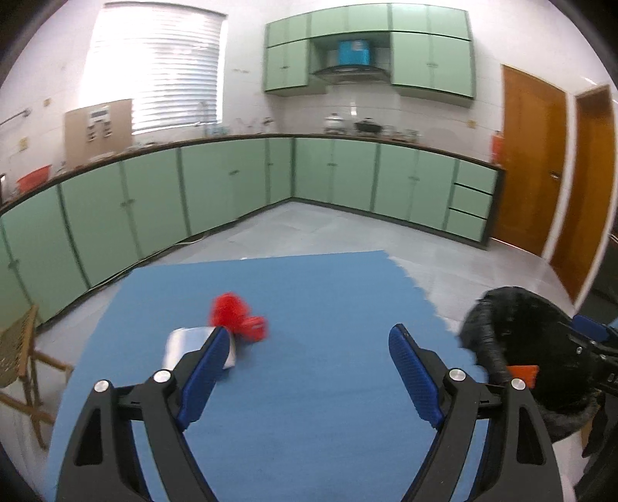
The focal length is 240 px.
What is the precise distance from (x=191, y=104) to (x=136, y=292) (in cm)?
208.1

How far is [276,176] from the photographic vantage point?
7.289ft

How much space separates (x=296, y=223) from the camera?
2005mm

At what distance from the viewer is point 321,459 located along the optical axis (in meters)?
0.160

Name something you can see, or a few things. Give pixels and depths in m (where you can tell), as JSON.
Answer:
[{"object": "white paper cup", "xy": [185, 346], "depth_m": 0.228}, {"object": "red crumpled wrapper", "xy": [239, 316], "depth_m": 0.248}, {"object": "wooden chair", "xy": [19, 358]}, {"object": "blue mat", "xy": [309, 386], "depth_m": 0.233}]

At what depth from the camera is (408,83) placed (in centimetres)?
149.3

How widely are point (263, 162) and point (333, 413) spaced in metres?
2.132

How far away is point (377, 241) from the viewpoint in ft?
5.691

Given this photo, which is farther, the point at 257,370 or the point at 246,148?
the point at 246,148

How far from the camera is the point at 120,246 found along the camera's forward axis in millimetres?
1123

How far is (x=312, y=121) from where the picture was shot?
252.6 cm

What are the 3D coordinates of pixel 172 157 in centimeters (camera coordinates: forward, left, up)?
(124.5, 89.7, 69.0)

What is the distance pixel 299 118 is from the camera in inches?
101.90

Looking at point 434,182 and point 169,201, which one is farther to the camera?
point 434,182

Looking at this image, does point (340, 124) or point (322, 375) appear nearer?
point (322, 375)

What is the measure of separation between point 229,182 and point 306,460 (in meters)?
1.905

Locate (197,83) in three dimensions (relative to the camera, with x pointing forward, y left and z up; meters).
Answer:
(1.529, 1.037, 1.662)

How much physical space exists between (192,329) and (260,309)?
11.1 centimetres
